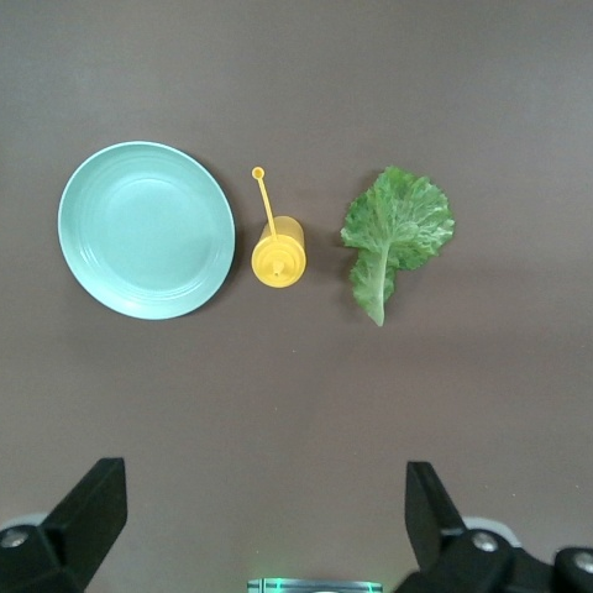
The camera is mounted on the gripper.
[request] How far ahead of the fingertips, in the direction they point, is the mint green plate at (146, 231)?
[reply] around 40.3 cm
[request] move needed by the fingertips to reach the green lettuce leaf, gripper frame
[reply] 12.3 cm right, 9.8 cm up, 38.2 cm forward
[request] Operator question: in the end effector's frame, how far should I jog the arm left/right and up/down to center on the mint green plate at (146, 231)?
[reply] 16.5 cm left, 9.1 cm up
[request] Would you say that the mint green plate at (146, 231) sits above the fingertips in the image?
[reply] yes
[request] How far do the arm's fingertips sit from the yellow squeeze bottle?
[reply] around 26.5 cm
